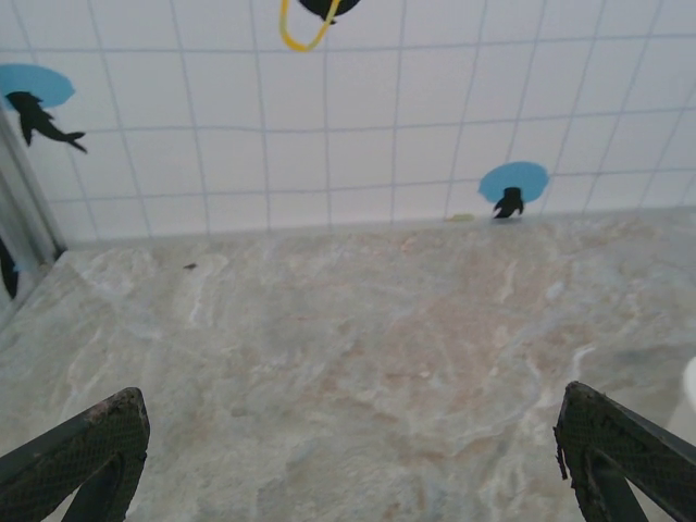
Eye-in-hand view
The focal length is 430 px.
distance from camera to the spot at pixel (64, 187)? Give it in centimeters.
47.8 cm
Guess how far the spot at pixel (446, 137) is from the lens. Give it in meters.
0.493 m
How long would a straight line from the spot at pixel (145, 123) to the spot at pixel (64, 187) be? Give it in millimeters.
127 mm
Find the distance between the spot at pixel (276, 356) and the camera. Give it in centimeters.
34.6 cm
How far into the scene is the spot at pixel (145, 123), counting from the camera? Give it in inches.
17.6 in
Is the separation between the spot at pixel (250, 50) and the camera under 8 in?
No
